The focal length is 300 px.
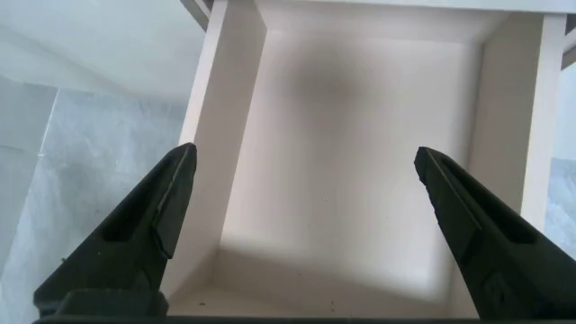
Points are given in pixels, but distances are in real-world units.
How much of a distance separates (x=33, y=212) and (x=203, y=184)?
0.990 metres

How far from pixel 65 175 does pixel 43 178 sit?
9.1 centimetres

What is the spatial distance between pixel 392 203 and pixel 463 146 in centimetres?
12.4

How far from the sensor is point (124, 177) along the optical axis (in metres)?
0.934

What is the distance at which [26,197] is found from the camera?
99.9cm

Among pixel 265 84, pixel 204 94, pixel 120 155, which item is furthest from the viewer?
pixel 120 155

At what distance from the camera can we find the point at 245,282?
45.1cm

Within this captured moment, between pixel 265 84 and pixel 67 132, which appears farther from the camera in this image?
pixel 67 132

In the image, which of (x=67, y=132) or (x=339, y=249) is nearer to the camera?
(x=339, y=249)

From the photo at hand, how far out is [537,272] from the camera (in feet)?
0.233

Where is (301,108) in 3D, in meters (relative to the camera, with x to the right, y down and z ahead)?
(0.023, -0.085, 0.471)

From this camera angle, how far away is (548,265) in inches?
2.87

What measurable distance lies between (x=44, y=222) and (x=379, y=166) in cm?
112.6

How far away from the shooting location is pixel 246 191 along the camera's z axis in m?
0.471

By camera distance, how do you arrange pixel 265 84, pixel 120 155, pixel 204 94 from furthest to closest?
1. pixel 120 155
2. pixel 265 84
3. pixel 204 94

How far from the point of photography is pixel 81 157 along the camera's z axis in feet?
3.216

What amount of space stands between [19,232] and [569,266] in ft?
4.520

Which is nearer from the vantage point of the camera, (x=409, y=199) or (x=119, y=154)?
(x=409, y=199)

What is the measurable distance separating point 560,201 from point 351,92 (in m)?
0.639

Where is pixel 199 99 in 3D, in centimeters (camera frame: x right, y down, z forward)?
(-10.2, -7.3, 34.4)

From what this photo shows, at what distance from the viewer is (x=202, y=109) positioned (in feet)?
1.142

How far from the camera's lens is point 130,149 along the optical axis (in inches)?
37.13

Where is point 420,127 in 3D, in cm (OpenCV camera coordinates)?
(19.7, -5.0, 43.0)
